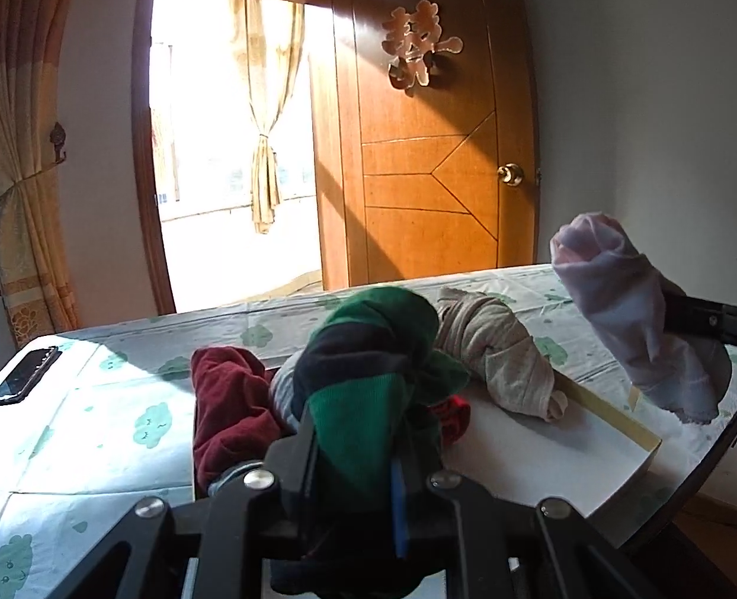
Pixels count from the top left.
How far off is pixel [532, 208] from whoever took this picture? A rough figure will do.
About 92 centimeters.
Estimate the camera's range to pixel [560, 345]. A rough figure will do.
Its depth is about 38 centimeters.
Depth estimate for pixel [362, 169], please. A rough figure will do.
Estimated at 130 centimeters.
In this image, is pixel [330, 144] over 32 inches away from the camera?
yep
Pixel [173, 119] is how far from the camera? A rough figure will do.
Approximately 206 centimeters.
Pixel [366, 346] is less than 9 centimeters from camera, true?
nope
